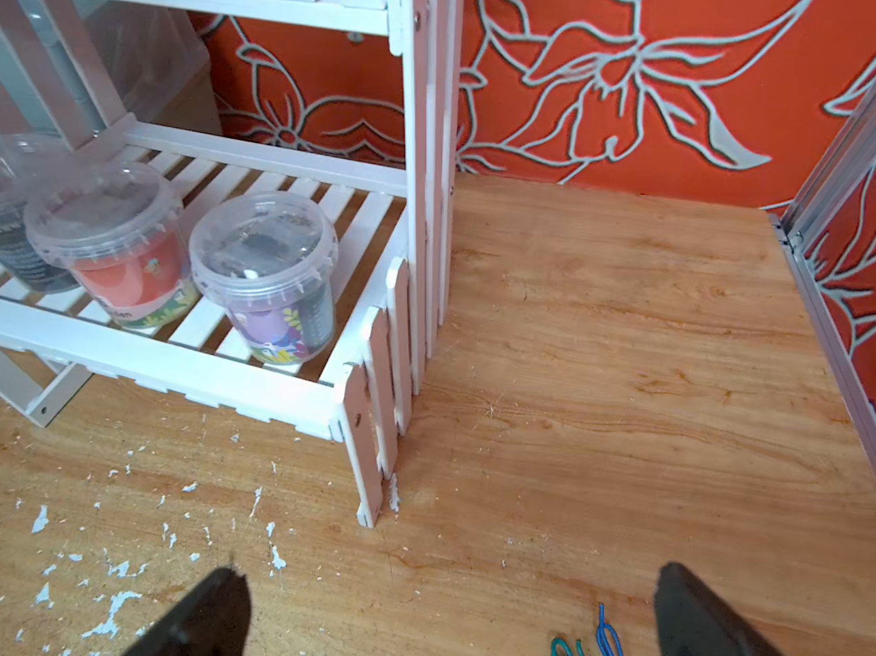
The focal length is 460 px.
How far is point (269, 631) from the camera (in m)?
0.29
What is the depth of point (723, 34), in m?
0.48
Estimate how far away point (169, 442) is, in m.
0.36
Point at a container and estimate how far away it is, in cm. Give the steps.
Position in the image: (263, 246)
Opposite edges: (194, 277), (330, 277)
Apparent span = 330 - 194 = 136 px
Physical span ≈ 6.4 cm
Depth = focal length × physical span / apparent span = 460 × 6.4 / 136 = 21.6 cm
